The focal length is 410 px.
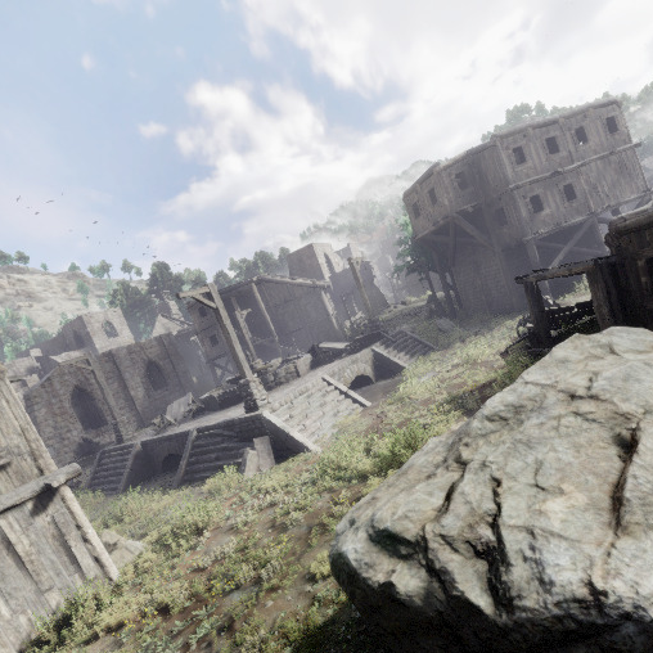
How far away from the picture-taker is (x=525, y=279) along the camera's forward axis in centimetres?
1262

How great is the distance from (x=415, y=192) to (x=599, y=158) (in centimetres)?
1045

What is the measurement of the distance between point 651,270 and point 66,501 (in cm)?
1409

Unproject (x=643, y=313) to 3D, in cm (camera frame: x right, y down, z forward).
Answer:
(784, -31, 982)

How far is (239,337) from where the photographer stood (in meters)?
41.2

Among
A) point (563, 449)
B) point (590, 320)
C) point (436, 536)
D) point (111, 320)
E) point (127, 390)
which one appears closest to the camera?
point (436, 536)

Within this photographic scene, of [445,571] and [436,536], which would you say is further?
[436,536]

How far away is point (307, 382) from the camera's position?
17143mm

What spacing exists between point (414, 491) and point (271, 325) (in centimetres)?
3491

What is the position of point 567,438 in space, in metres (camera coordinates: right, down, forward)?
(2.50, 1.17, 4.05)

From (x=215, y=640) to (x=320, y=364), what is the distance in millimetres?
16390

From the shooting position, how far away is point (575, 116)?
23.6m

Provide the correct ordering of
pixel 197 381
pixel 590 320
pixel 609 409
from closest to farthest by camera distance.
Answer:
pixel 609 409 → pixel 590 320 → pixel 197 381

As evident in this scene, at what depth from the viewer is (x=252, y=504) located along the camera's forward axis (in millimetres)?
10373

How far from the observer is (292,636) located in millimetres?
5191

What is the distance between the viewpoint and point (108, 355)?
121 ft

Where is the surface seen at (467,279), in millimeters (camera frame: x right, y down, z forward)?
(9650, -3095, 27940)

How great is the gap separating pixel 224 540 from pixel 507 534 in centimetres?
755

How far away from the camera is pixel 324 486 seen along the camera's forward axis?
9.48 metres

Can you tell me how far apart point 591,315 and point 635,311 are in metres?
3.22

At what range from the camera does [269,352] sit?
40715 millimetres

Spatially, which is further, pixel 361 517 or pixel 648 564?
pixel 361 517

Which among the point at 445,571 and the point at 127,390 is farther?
the point at 127,390
